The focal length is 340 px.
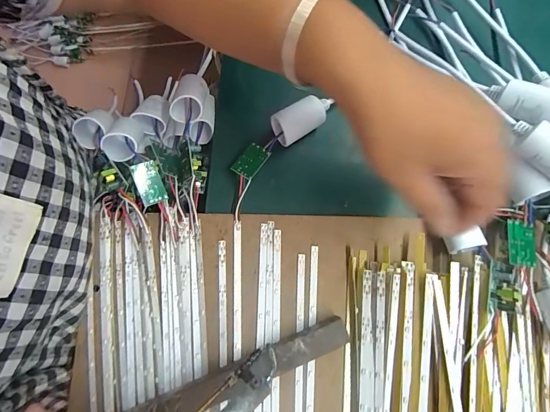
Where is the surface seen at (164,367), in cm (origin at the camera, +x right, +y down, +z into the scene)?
(-8.9, 12.9, 27.3)

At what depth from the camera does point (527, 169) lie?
0.28 m

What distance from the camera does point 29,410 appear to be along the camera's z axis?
0.708ft

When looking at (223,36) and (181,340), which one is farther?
(181,340)

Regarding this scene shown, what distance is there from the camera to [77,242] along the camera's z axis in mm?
234

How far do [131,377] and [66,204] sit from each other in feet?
0.49

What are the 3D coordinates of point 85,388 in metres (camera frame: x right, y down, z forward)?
(-0.155, 0.149, 0.273)

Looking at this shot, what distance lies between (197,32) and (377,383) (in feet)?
0.97

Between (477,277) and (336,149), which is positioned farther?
(336,149)

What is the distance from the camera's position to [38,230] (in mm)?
204

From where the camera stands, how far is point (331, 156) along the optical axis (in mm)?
330

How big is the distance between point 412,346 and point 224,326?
148 millimetres

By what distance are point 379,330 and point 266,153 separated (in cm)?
17.2

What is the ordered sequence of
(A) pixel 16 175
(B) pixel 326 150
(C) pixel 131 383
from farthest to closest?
(B) pixel 326 150, (C) pixel 131 383, (A) pixel 16 175

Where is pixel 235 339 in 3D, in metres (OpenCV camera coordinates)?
(-0.033, 0.109, 0.282)

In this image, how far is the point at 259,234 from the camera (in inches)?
11.78

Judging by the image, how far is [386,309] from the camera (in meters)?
0.28

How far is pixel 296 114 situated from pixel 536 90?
0.18m

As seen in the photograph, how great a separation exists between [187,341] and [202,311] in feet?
0.08

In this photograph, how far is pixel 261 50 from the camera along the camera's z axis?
0.724 feet

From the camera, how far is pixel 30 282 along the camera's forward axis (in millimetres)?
204

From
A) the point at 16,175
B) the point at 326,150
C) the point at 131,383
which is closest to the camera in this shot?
the point at 16,175

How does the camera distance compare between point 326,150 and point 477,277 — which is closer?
point 477,277
